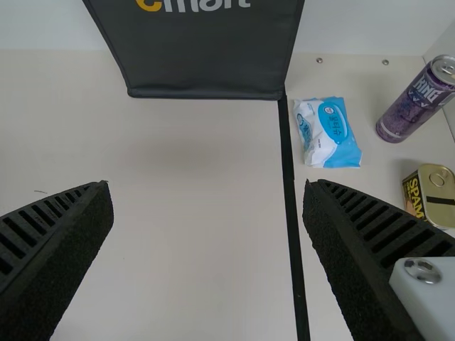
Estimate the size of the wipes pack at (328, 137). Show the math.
Actual size ≈ 11.7 cm
Endpoints: (320, 100), (335, 167)
Apparent size = √((335 − 320)² + (167 − 100)²) = 69 px
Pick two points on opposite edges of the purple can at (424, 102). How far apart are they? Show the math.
Actual size ≈ 5.4 cm
Endpoints: (407, 88), (435, 112)
Apparent size = √((435 − 407)² + (112 − 88)²) = 37 px
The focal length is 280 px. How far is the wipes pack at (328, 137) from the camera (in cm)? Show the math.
Depth = focal length × actual size / apparent size = 280 × 11.7 / 69 = 47.5 cm
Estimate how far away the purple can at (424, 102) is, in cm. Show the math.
Depth = focal length × actual size / apparent size = 280 × 5.4 / 37 = 40.9 cm
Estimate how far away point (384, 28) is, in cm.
53.8
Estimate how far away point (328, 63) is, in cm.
58.1
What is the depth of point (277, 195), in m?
0.457
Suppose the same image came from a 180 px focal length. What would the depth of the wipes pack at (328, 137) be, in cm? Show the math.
Depth = focal length × actual size / apparent size = 180 × 11.7 / 69 = 30.5 cm
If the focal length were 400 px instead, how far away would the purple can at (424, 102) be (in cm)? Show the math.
Depth = focal length × actual size / apparent size = 400 × 5.4 / 37 = 58.4 cm
